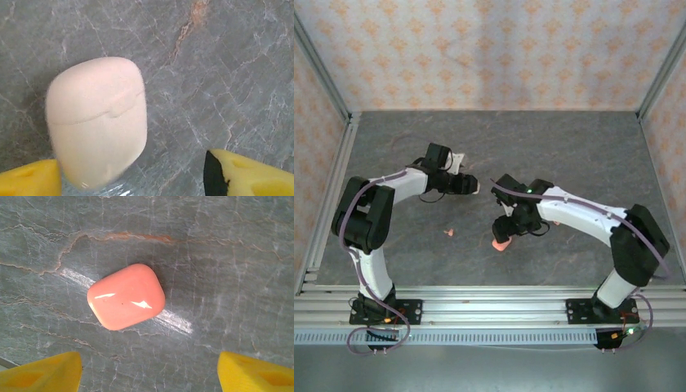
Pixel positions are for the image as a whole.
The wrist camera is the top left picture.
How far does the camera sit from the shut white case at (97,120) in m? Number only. 0.092
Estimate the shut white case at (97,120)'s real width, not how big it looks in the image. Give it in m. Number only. 0.035
